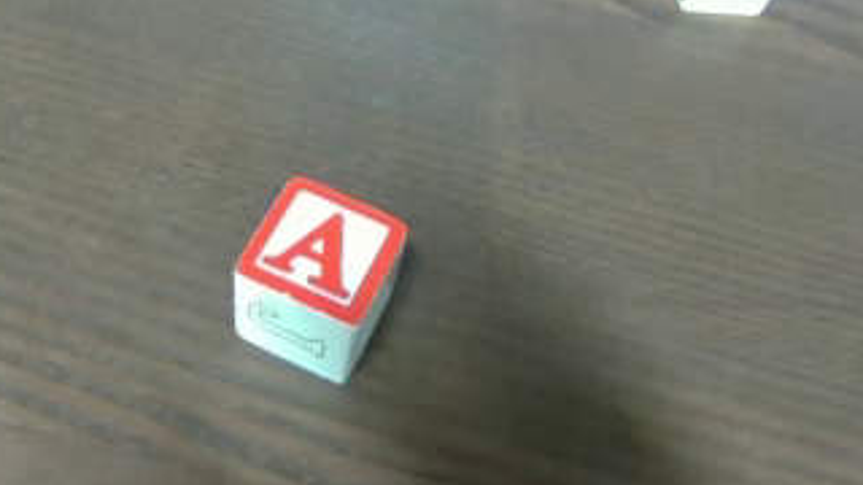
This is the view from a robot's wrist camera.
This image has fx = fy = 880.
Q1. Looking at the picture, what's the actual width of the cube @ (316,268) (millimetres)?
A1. 32 millimeters

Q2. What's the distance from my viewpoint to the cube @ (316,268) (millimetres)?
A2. 187 millimeters

